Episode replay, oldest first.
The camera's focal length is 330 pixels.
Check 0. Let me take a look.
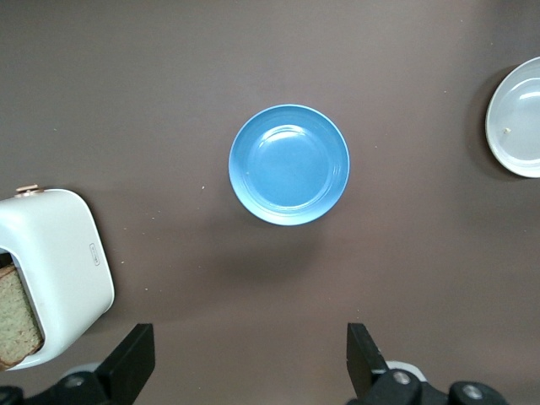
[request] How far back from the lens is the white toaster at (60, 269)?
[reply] 17.6 in
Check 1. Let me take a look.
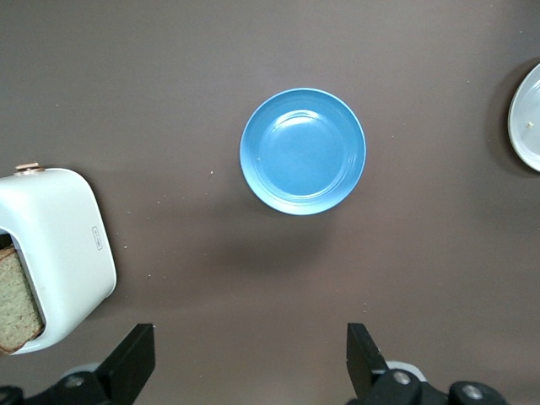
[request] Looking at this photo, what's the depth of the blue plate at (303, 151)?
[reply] 20.9 in
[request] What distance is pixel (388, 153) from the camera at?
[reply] 21.4 in
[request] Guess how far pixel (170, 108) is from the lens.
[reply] 20.3 in
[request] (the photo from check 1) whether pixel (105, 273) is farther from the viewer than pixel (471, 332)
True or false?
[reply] false
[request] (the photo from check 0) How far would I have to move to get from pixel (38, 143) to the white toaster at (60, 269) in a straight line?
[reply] 9.2 in
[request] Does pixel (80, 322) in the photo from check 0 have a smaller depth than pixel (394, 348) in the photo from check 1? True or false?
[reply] true
